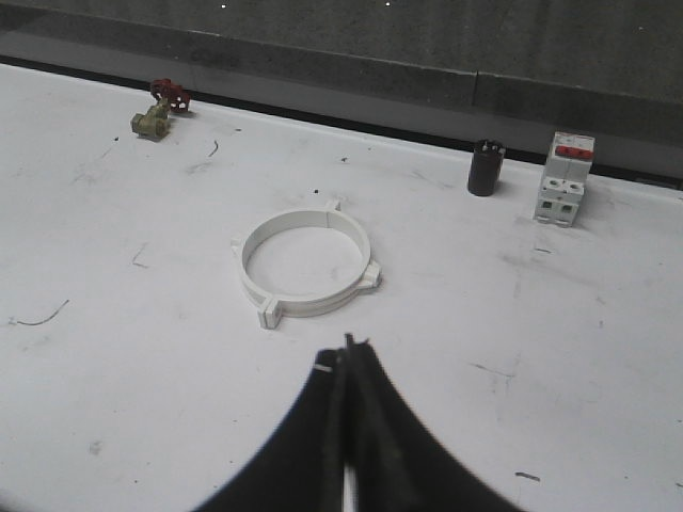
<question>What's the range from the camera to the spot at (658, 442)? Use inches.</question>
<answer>14 in.</answer>
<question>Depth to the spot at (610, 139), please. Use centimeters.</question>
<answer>53 cm.</answer>
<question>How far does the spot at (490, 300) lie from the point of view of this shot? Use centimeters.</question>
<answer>45 cm.</answer>
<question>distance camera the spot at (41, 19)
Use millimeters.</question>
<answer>711 mm.</answer>
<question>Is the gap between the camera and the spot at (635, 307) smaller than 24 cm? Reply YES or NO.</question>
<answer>NO.</answer>
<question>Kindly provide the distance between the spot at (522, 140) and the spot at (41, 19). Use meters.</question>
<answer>0.64 m.</answer>
